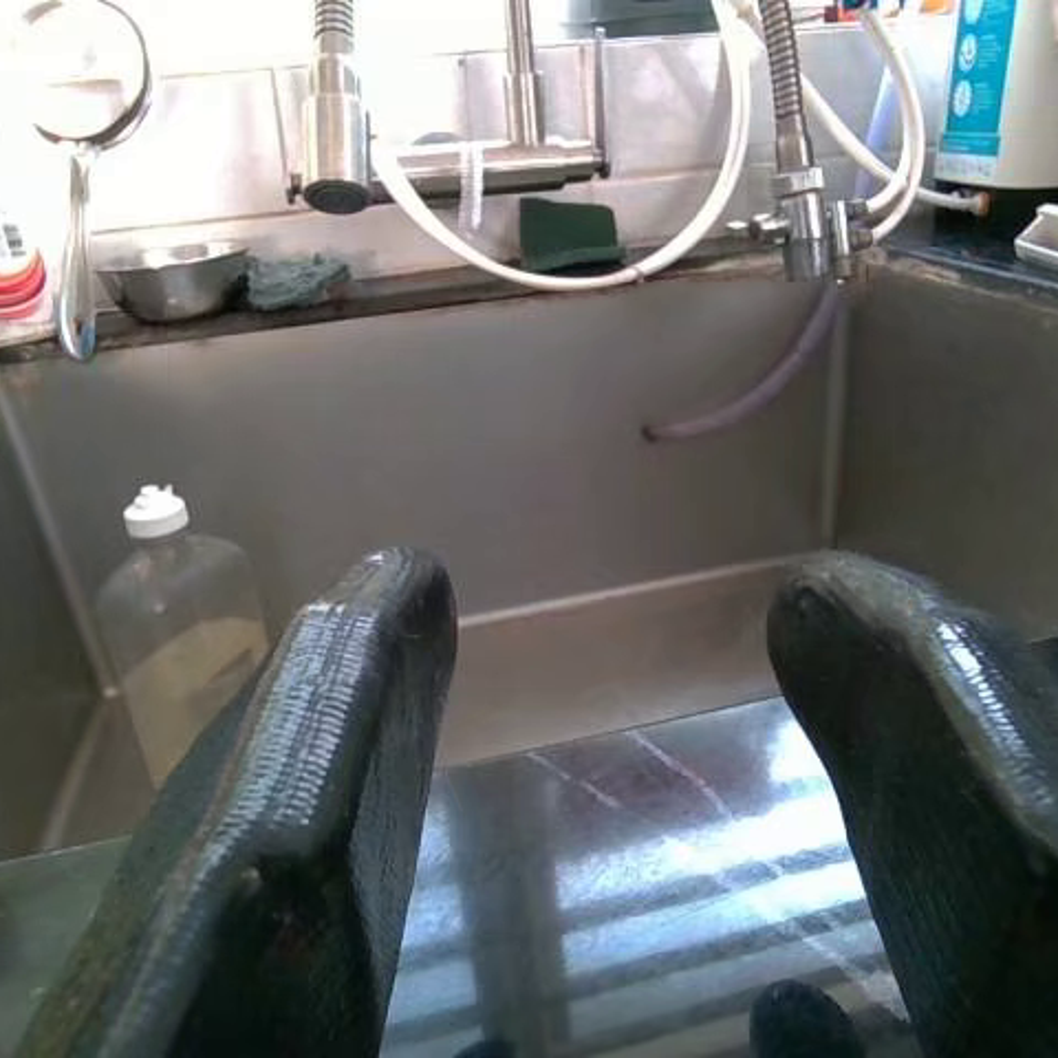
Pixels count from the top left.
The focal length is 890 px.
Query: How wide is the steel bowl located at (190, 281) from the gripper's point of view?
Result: about 71mm
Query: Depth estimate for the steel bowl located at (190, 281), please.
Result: about 485mm
